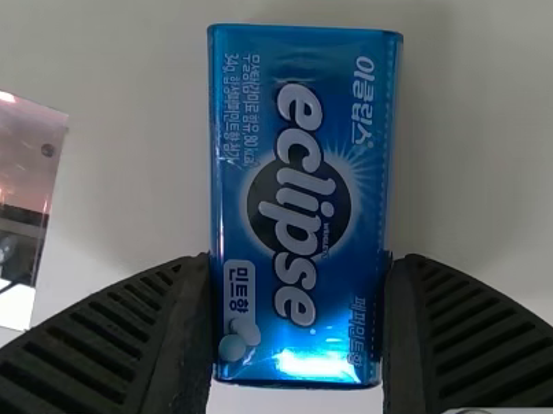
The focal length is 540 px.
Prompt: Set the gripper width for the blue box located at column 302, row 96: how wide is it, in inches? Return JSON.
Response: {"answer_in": 1.4}

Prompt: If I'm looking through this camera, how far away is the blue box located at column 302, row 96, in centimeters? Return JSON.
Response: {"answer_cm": 10.7}

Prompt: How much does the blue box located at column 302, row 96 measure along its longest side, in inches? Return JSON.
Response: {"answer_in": 3.0}

